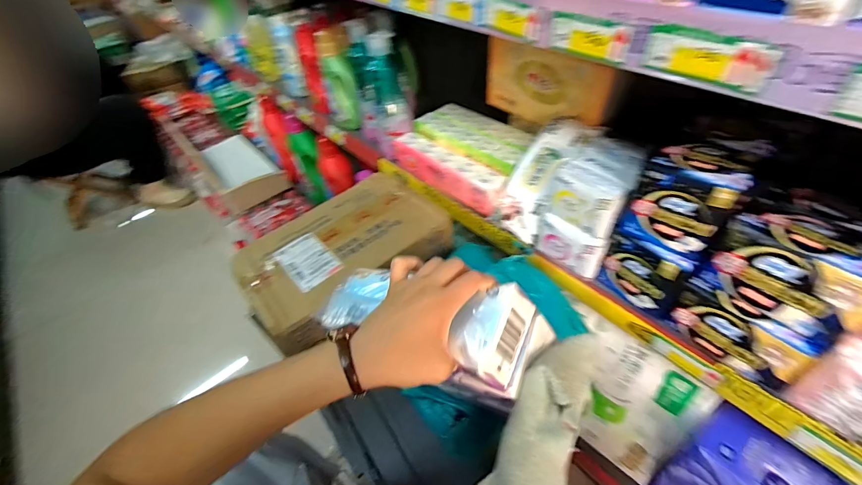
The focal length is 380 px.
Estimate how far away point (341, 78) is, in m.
0.922
